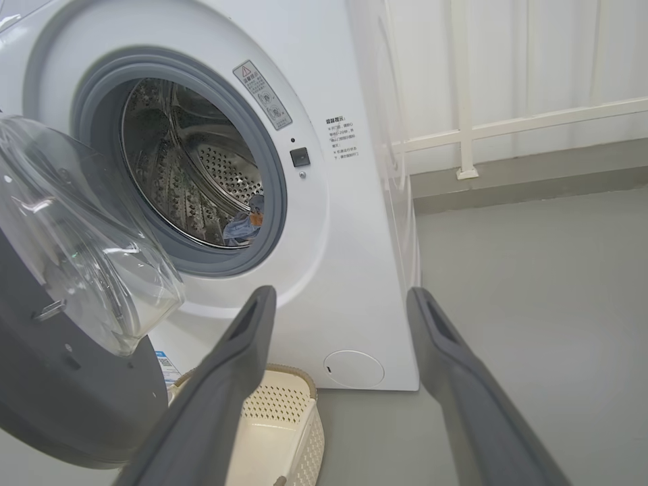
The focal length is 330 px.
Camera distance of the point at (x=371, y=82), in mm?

352 millimetres, roughly.

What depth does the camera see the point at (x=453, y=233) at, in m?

It's about 0.969 metres away.

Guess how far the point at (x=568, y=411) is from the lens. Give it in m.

Its depth is about 0.456 metres.

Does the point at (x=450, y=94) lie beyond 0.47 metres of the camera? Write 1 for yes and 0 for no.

1

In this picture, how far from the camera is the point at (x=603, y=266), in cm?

69.2 centimetres.

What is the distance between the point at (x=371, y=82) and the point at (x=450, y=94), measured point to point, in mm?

approx 795 millimetres

